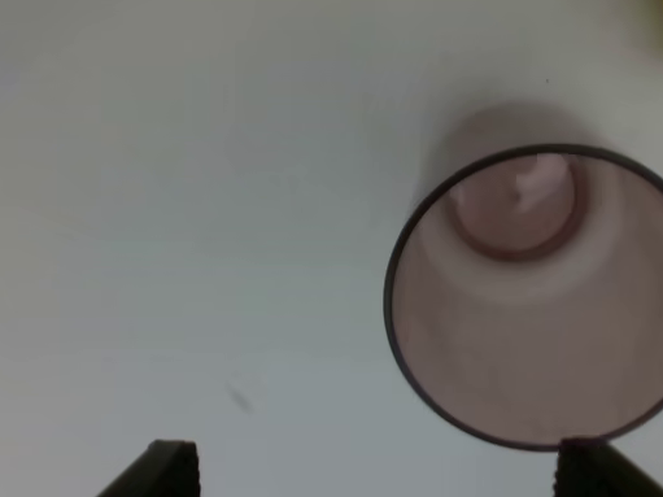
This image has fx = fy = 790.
### Say the depth of the point at <631, 13>.
236 millimetres

### Tell me the distance from the viewpoint to the point at <36, 178>.
280 millimetres

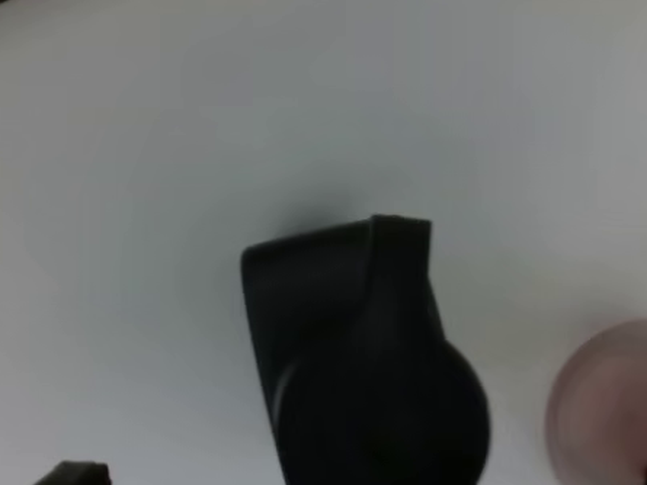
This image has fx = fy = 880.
### Say the depth of the point at <181, 266>.
260 millimetres

### Tell me the distance from the viewpoint to the point at <42, 278>.
259 millimetres

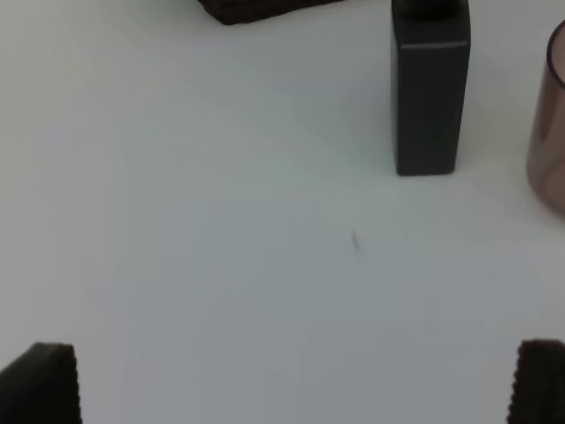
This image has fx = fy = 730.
### Say the depth of the point at <421, 43>.
340 millimetres

### Tell me the distance from the viewpoint to the point at <171, 184>.
440 millimetres

